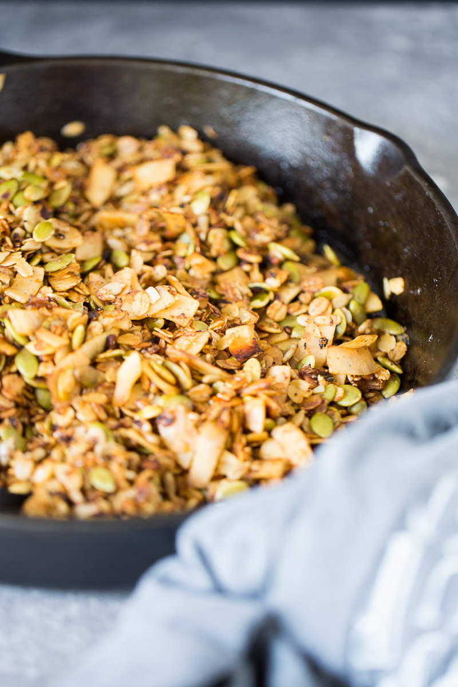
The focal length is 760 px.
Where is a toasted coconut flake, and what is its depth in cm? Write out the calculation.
Location: (206, 453)
Edges: (196, 486), (216, 421)
Apparent span = √((216 − 196)² + (486 − 421)²) = 68 px
Actual span ≈ 2.5 cm
Depth = focal length × actual span / apparent span = 760 × 2.5 / 68 = 27.9 cm
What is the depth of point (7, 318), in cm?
30.6
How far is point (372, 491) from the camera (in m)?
0.236
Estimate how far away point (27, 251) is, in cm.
34.1
